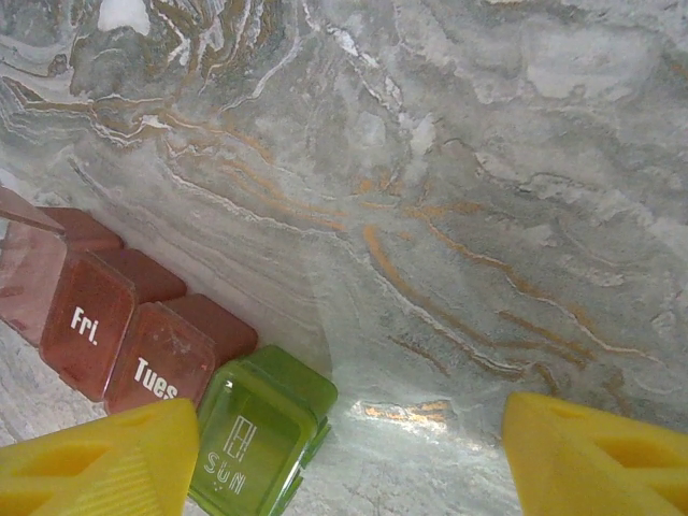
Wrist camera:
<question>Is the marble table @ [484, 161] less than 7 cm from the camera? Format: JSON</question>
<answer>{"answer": false}</answer>
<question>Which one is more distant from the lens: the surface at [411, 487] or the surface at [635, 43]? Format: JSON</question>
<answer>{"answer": "surface at [411, 487]"}</answer>
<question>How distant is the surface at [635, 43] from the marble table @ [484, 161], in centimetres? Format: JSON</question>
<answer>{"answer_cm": 3.7}</answer>
